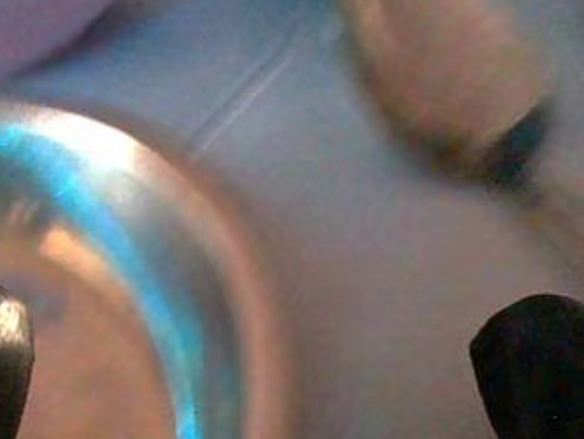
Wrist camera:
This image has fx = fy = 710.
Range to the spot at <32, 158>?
about 0.144 metres
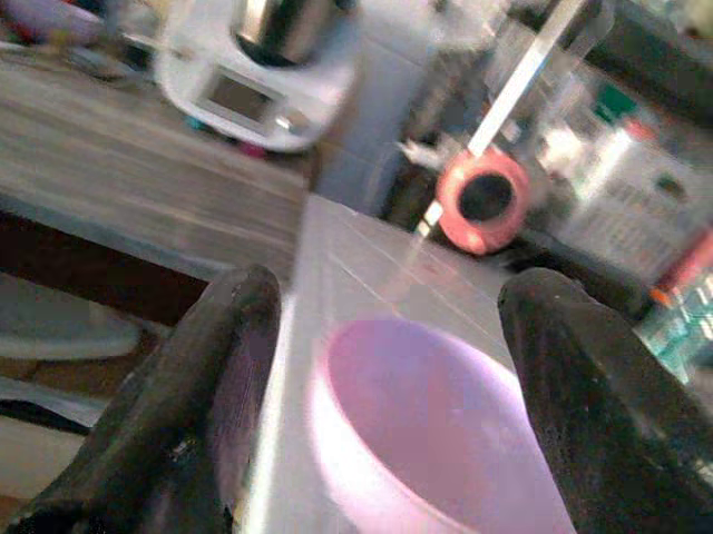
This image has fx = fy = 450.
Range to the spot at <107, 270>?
about 0.378 metres
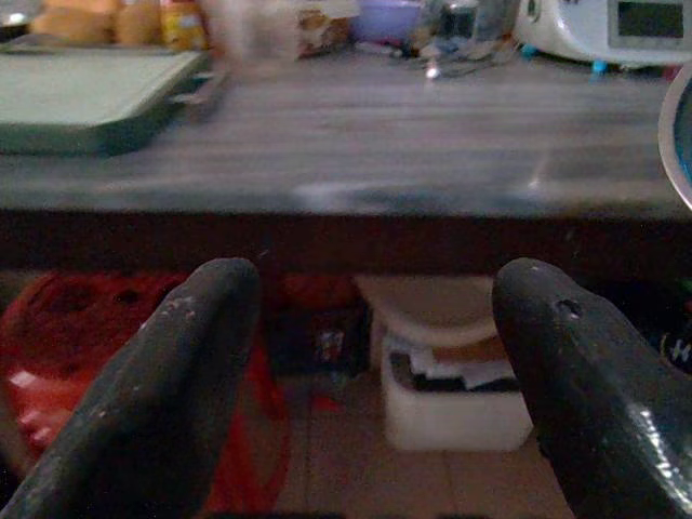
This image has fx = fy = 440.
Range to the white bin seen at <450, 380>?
about 0.757 metres
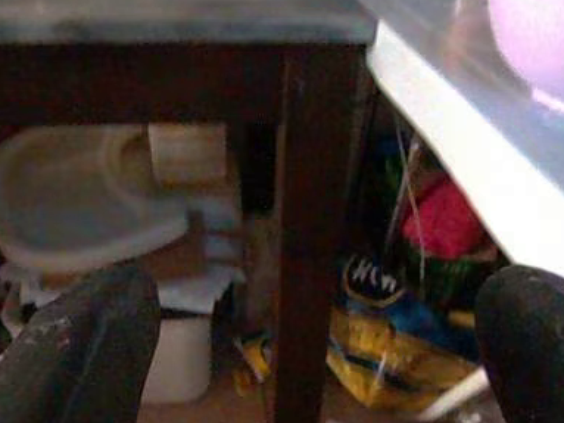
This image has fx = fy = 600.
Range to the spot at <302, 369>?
about 0.712 metres
